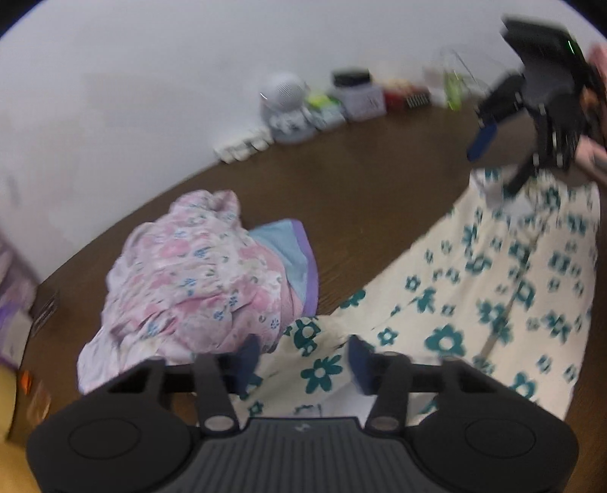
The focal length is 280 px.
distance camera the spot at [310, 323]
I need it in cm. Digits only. 19.7
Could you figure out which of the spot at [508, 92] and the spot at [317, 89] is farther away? spot at [317, 89]
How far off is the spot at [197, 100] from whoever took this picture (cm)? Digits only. 42.1
